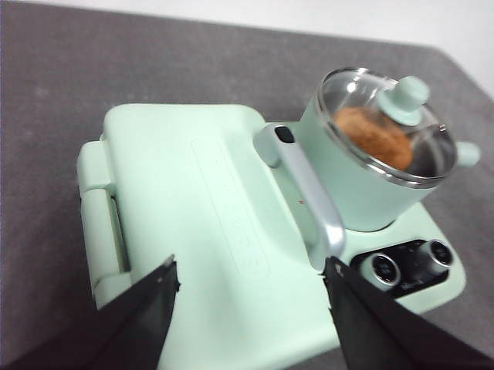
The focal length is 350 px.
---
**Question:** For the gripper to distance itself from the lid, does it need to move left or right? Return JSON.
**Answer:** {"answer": "left"}

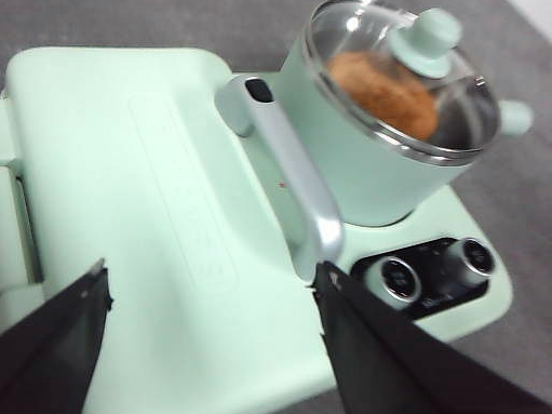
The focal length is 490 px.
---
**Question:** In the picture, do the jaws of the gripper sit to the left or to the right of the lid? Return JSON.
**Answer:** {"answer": "left"}

